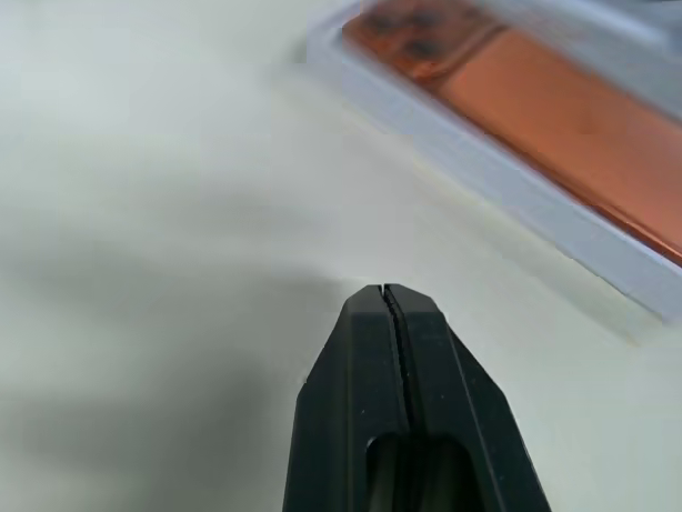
**Depth reading at pixel [372, 136]?**
About 173 millimeters.

**Would you say pixel [580, 222] is behind pixel [408, 397], depth-wise, from the camera's view? True or false?**
True.

**How far off is pixel [373, 143] from whoever took this picture?**
About 171 millimeters.

**What is the direct line distance between pixel [637, 291] and pixel [477, 216]?**
About 62 millimeters.

